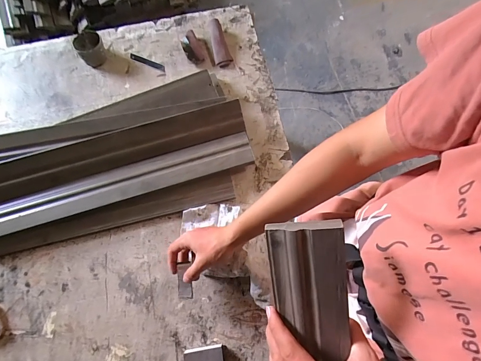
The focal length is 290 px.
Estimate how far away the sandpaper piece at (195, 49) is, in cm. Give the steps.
Edge pixels: (187, 31), (201, 63)
Real span ≈ 8.8 cm
Span in pixels = sqrt((201 - 187)^2 + (63 - 31)^2) = 35 px
Distance from the camera = focal length * real span / span in pixels = 290 * 8.8 / 35 = 72.9 cm
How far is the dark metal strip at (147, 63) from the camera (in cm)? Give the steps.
Edge pixels: (130, 55), (165, 69)
Real span ≈ 9.4 cm
Span in pixels = sqrt((165 - 130)^2 + (69 - 55)^2) = 38 px
Distance from the camera = focal length * real span / span in pixels = 290 * 9.4 / 38 = 71.7 cm
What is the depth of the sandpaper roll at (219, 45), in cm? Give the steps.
Edge pixels: (210, 20), (226, 66)
Real span ≈ 12.5 cm
Span in pixels = sqrt((226 - 210)^2 + (66 - 20)^2) = 49 px
Distance from the camera = focal length * real span / span in pixels = 290 * 12.5 / 49 = 74.0 cm
